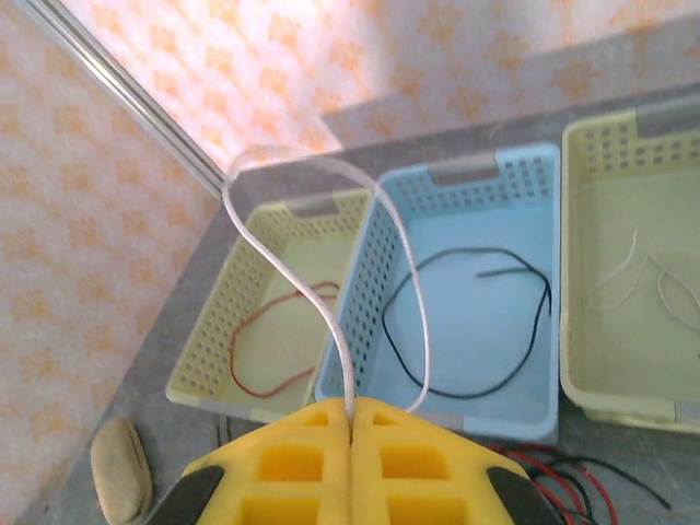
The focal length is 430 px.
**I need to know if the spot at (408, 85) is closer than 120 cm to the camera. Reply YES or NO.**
YES

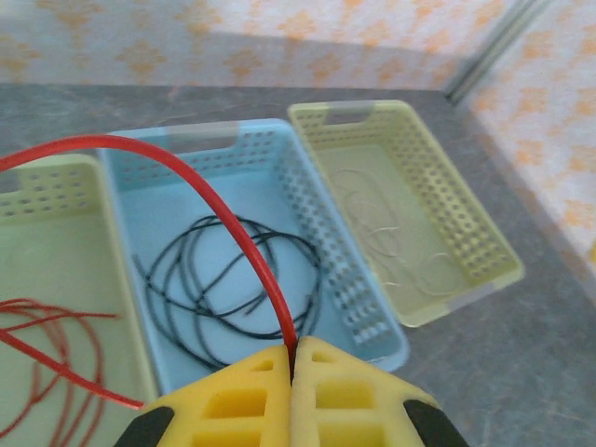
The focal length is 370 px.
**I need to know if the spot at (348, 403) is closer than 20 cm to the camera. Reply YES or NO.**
YES

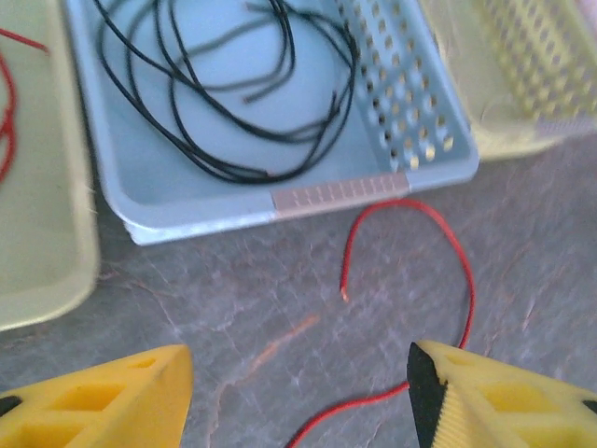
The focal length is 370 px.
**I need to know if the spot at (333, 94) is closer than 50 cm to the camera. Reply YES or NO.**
YES

